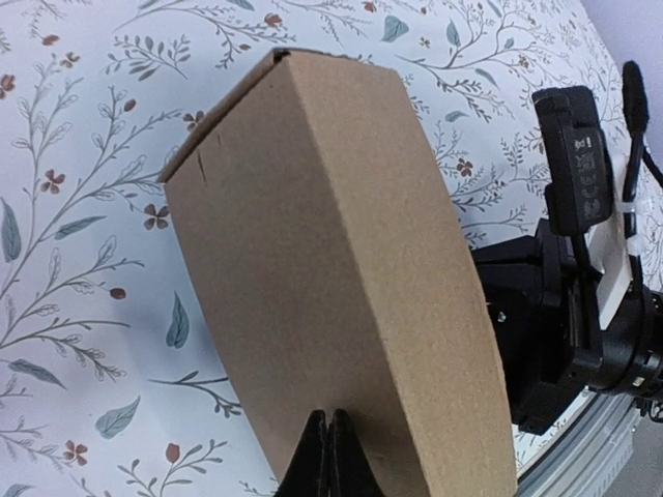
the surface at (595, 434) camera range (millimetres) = 255
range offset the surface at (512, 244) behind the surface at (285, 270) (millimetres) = 68
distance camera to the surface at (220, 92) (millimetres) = 177
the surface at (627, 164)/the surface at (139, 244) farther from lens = surface at (139, 244)
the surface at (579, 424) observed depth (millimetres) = 252
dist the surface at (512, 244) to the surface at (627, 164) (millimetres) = 80
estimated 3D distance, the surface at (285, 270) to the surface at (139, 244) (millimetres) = 99
